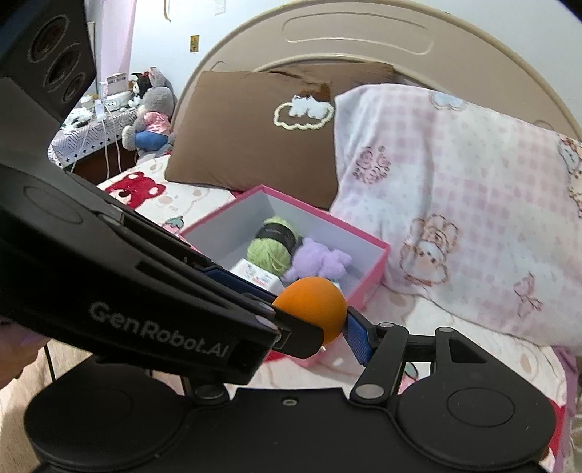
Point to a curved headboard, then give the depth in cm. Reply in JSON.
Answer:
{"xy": [357, 40], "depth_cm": 47.7}

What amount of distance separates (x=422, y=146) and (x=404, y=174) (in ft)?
0.20

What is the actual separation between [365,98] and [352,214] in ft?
0.76

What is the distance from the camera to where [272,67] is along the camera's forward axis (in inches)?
25.78

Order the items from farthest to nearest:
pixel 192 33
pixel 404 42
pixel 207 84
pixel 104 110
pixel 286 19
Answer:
pixel 104 110, pixel 192 33, pixel 207 84, pixel 286 19, pixel 404 42

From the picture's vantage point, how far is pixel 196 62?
93.6 cm

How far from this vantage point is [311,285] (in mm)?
147

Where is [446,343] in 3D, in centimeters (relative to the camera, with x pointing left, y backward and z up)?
(-5.4, -7.9, -3.2)

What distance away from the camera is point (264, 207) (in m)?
0.56

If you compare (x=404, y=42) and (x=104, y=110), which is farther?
(x=104, y=110)

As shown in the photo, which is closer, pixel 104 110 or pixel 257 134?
pixel 257 134

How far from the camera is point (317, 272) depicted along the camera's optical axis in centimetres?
45.5

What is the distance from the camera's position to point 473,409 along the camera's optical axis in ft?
0.13

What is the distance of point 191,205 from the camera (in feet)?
2.27

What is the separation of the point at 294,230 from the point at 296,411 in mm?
474

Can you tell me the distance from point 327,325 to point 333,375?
26.6cm

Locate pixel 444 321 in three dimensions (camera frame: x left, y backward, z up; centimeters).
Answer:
(-27.2, -40.7, -12.2)

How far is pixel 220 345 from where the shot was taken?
6.1 centimetres
